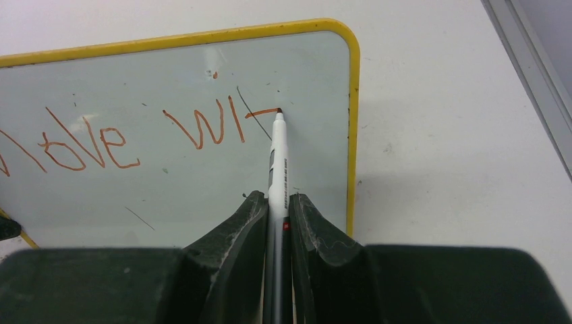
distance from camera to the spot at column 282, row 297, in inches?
3.7
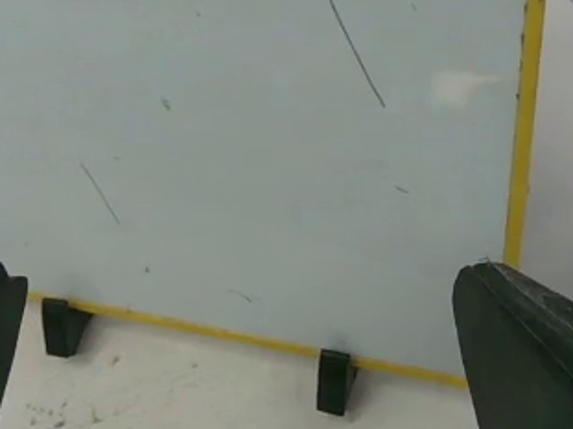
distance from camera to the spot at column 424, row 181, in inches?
12.0
